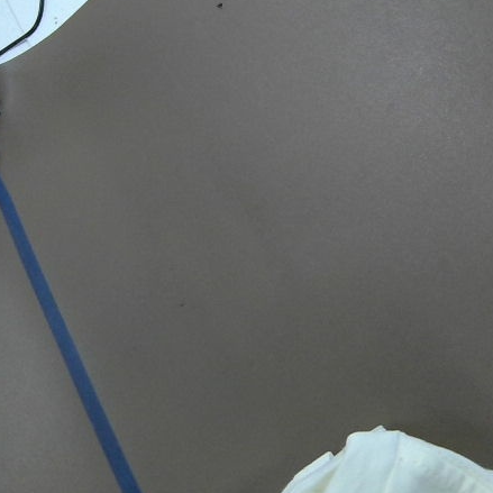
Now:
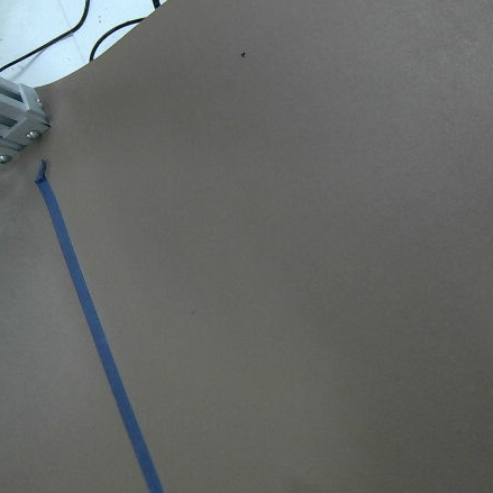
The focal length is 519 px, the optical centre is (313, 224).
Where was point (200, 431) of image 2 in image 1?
[201, 448]
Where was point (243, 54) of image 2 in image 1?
[219, 5]
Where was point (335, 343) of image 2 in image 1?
[362, 314]
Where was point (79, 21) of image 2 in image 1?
[32, 26]
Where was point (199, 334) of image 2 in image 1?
[191, 327]
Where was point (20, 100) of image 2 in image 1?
out of view
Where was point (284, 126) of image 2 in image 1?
[275, 75]
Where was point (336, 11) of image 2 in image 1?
out of view
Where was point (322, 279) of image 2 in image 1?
[338, 240]
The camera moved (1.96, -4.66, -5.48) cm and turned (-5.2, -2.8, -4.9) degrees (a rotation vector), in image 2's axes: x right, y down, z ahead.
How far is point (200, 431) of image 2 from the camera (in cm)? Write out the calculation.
Match in image 1: (201, 448)
Lens distortion: small
Corrected for the turn = (201, 448) rotated by (5.2, 2.8, 4.9) degrees = (215, 384)
Shift in y = 384 − 431 = -47 px
Pixels from centre = 384 − 224 = 160 px
Depth = (focal length × move down − pixels from centre × move ahead) ÷ shift = (519 × (-4.66) − 160 × (-5.48)) ÷ (-47) = (-2418.54 − (-876.8)) ÷ (-47) = -1541.74 ÷ (-47) = 32.8 cm
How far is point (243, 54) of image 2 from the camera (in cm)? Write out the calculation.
Match in image 1: (219, 5)
Lens distortion: small
Corrected for the turn = (219, 5) rotated by (5.2, 2.8, 4.9) degrees = (263, -58)
Shift in y = -58 − 54 = -112 px
Pixels from centre = -58 − 224 = -282 px
Depth = (focal length × move down − pixels from centre × move ahead) ÷ shift = (519 × (-4.66) − (-282) × (-5.48)) ÷ (-112) = (-2418.54 − 1545.36) ÷ (-112) = -3963.9 ÷ (-112) = 35.4 cm
